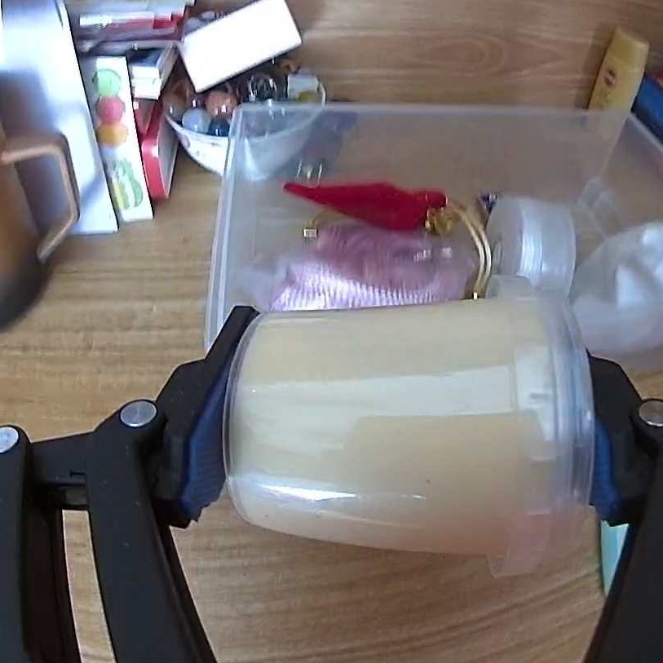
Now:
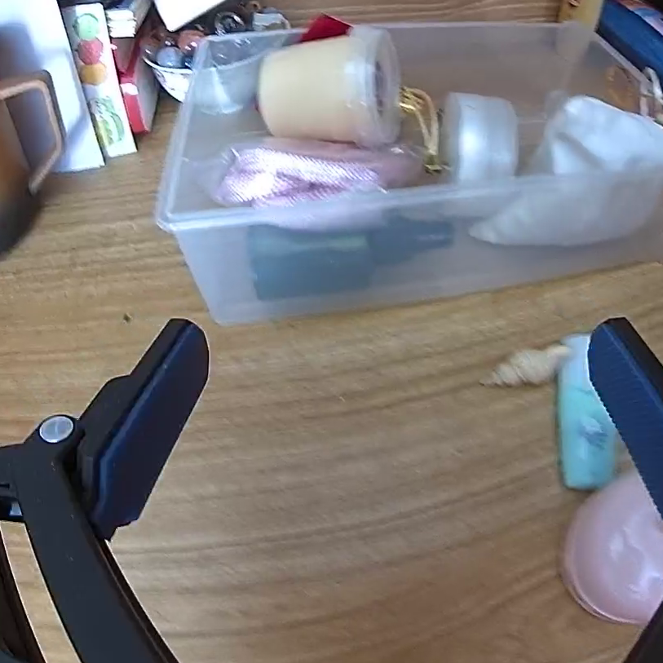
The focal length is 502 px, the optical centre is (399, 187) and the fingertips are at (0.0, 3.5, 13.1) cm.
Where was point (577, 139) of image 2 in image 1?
[646, 268]
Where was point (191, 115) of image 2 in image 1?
[231, 208]
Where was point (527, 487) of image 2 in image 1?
[570, 595]
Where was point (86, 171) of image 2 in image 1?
[98, 235]
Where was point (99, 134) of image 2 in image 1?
[115, 198]
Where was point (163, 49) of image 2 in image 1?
[189, 110]
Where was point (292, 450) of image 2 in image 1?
[341, 568]
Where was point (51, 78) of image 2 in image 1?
[67, 142]
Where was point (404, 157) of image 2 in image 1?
[461, 270]
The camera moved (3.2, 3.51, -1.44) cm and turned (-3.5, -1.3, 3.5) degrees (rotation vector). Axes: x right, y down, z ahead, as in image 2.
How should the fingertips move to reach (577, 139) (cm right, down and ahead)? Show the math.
Match in image 1: (646, 268)
Lens distortion: too large to triangulate
Depth ≈ 19.9 cm
Right of the camera ≈ 7.4 cm
Down from the camera ≈ -2.0 cm
From the fingertips = (right, down, depth) − fingertips = (7.4, -2.0, 19.9) − (0.0, 3.5, 13.1) = (7.4, -5.5, 6.8) cm
Is that point where the fingertips would close? no
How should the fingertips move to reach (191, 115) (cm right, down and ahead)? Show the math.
Match in image 1: (231, 208)
Lens distortion: too large to triangulate
Depth ≈ 21.8 cm
Right of the camera ≈ -9.7 cm
Down from the camera ≈ -3.3 cm
From the fingertips = (right, down, depth) − fingertips = (-9.7, -3.3, 21.8) − (0.0, 3.5, 13.1) = (-9.7, -6.8, 8.7) cm
Is that point where the fingertips would close? no
